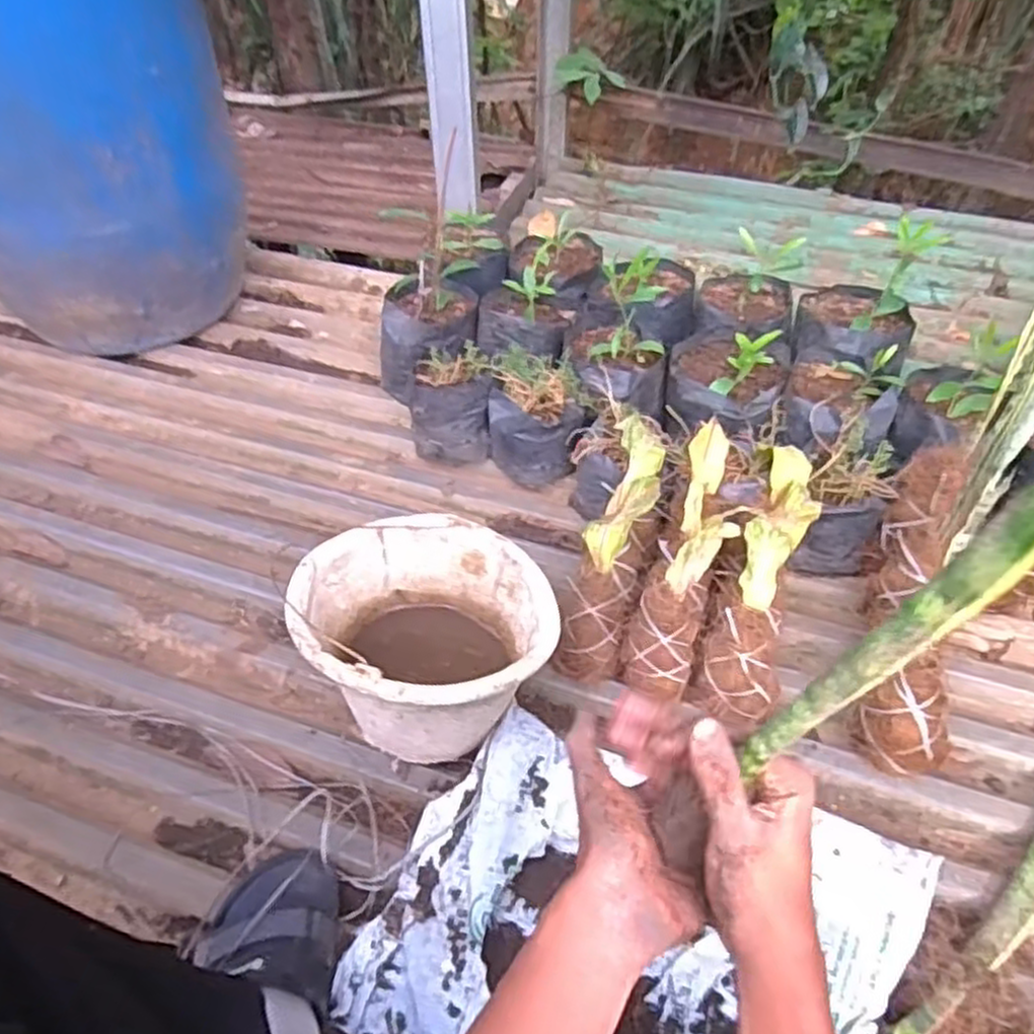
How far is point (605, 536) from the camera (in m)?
0.858
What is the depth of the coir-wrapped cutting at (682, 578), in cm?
87.3
